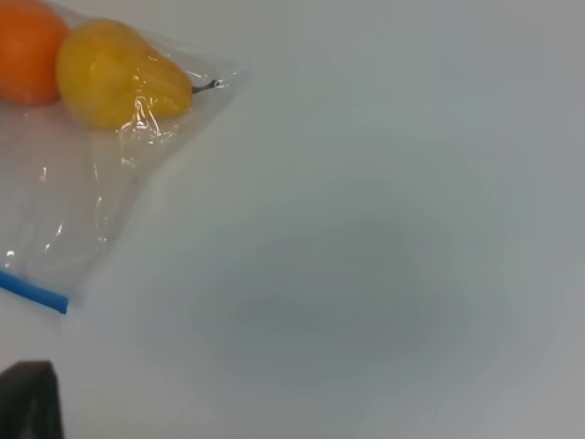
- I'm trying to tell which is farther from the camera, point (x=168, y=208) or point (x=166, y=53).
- point (x=166, y=53)
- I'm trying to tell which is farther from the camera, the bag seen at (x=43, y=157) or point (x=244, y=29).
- point (x=244, y=29)
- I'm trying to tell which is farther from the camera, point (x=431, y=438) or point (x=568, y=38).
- point (x=568, y=38)
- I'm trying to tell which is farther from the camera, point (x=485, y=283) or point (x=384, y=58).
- point (x=384, y=58)
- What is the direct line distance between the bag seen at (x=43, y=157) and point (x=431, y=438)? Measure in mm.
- 325 millimeters
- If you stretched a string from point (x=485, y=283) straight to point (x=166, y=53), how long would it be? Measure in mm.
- 314 millimeters
